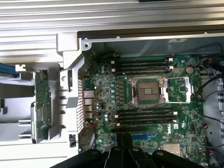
sensor-to-green motherboard near (178, 115) distance ... 36 cm.
sensor-to-spot at pixel (52, 71) distance ... 36 cm.
sensor-to-spot at pixel (84, 60) distance ... 23 cm.
sensor-to-spot at pixel (145, 160) distance ... 9 cm.
sensor-to-spot at pixel (61, 30) distance ... 39 cm.
sensor-to-spot at pixel (134, 115) distance ... 36 cm.
the spot at pixel (133, 116) camera range ... 36 cm.
the spot at pixel (178, 127) range from camera ... 36 cm.
